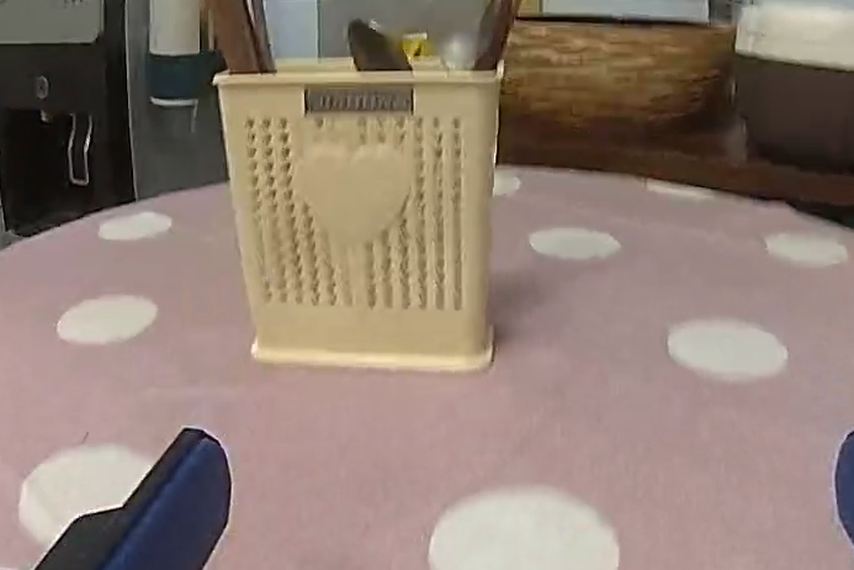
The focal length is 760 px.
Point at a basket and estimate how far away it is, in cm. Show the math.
Pixel: (359, 178)
Opposite edges: (236, 212), (490, 218)
Span in pixels = √((490 − 236)² + (218 − 212)²) = 254 px
Actual span ≈ 13.0 cm
Distance = focal length × actual span / span in pixels = 760 × 13.0 / 254 = 38.9 cm
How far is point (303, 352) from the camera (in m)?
0.392
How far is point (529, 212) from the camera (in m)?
0.665
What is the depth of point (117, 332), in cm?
41.2
